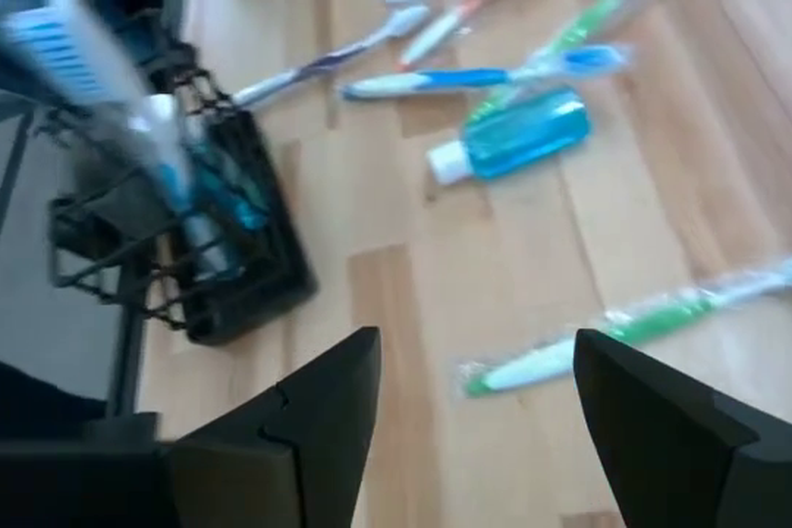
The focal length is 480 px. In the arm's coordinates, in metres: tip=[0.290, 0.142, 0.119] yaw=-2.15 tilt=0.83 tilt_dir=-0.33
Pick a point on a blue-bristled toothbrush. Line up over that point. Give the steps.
Blue-bristled toothbrush: pixel (594, 60)
Where the gripper would land: (529, 418)
Gap right in the picture: about 0.054 m
Gap up in the picture: about 0.185 m
Picture right, in the arm's axes = (cos(yaw), sin(yaw)) = (cos(-2.15), sin(-2.15)) = (-0.547, -0.837)
Picture up, in the arm's axes = (-sin(yaw), cos(yaw)) = (0.837, -0.547)
Move = gap right * picture right + gap up * picture up = 0.054 * (-0.547, -0.837) + 0.185 * (0.837, -0.547) = (0.125, -0.146) m
Goal = tip + move = (0.290, 0.142) + (0.125, -0.146) = (0.415, -0.004) m
Length of the move = sqrt(0.125^2 + (-0.146)^2) = 0.192 m
Already lined up (within 0.02 m)? 0.192 >= 0.02, so no
